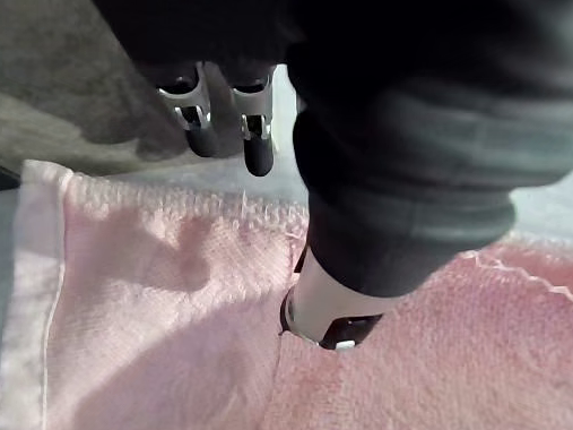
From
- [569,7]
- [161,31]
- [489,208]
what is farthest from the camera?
[161,31]

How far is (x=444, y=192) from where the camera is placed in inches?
2.40

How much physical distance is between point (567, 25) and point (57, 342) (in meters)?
0.18

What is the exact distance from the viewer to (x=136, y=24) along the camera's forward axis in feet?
0.28

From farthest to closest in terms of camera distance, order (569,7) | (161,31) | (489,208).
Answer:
(161,31) > (489,208) > (569,7)

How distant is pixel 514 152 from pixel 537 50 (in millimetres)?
16

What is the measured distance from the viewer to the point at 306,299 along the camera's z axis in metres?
0.09

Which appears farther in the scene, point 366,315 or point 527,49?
point 366,315

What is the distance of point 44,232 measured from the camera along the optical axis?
0.15 meters

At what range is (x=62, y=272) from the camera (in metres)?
0.15

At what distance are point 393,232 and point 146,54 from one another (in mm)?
79

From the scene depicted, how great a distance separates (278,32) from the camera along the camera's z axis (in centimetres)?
7.2

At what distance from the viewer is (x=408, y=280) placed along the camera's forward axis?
0.08 meters

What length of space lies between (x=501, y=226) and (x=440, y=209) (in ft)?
0.04

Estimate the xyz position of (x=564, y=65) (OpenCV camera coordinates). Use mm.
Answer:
(39, -21, 46)

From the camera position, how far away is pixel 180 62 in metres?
0.10

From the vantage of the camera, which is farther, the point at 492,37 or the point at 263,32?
the point at 263,32

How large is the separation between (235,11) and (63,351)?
14.0 cm

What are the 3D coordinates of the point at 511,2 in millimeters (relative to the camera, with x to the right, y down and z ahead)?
(30, -28, 44)

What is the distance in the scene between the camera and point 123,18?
0.271 ft

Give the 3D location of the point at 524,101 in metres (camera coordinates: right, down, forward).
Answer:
(0.036, -0.017, 0.050)

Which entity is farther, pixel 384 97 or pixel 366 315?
pixel 366 315
